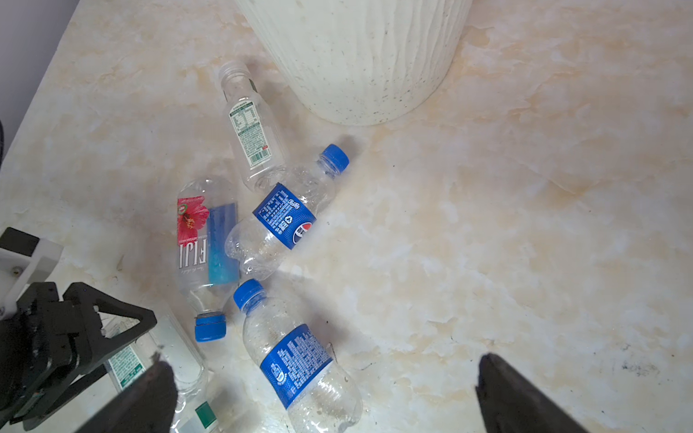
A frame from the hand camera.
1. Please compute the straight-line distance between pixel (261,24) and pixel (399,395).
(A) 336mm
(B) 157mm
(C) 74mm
A
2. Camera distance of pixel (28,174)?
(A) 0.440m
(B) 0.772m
A
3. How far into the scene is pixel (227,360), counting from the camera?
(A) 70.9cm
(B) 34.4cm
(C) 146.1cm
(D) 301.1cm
B
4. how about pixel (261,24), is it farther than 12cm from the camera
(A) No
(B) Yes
B
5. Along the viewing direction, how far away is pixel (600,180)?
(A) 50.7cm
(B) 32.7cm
B
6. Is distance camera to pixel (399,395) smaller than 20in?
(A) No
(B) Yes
B
